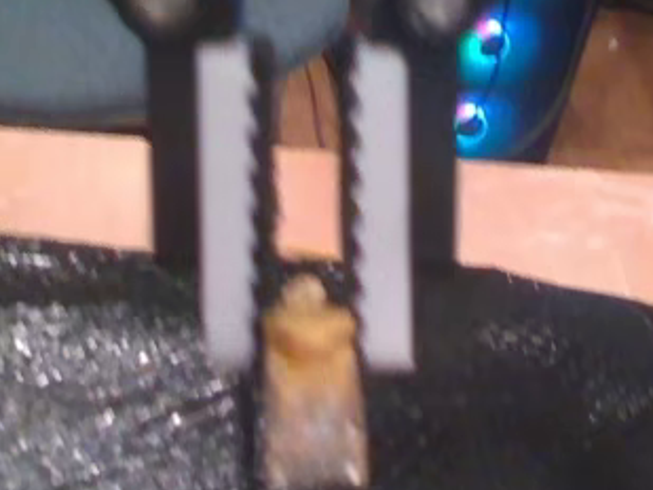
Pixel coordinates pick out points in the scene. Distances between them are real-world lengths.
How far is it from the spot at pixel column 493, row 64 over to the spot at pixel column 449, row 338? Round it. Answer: I get 135 cm.
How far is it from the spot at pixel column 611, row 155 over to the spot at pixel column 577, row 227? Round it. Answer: I get 155 cm.
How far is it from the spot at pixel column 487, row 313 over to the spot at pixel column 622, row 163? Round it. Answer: I get 175 cm.
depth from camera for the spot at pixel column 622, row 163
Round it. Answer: Approximately 220 cm.
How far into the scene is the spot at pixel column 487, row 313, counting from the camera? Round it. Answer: 52 cm or so.
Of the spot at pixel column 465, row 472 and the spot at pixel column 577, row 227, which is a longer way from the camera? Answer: The spot at pixel column 577, row 227 is the more distant one.
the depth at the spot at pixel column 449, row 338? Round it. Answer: 51 cm.
